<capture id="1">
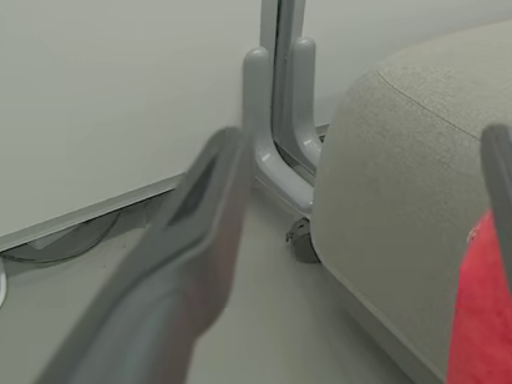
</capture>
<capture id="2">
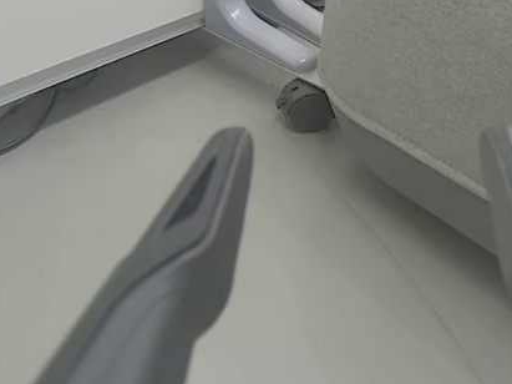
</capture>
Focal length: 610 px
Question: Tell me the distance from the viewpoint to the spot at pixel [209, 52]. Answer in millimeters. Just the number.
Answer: 784

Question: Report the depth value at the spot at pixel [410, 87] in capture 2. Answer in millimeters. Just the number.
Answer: 436

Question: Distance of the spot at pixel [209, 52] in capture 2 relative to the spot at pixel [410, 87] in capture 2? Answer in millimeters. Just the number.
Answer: 401

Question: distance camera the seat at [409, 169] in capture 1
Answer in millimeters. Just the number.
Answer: 508

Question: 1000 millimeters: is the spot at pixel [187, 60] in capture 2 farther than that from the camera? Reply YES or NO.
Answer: NO

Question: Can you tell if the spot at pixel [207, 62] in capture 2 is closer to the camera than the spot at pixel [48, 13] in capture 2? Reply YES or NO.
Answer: NO

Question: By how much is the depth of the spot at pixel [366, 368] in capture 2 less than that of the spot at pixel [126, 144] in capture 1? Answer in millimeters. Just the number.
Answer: 305

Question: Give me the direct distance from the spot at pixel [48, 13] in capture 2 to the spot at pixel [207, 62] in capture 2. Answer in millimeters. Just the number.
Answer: 233

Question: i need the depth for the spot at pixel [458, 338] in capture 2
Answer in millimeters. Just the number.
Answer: 487

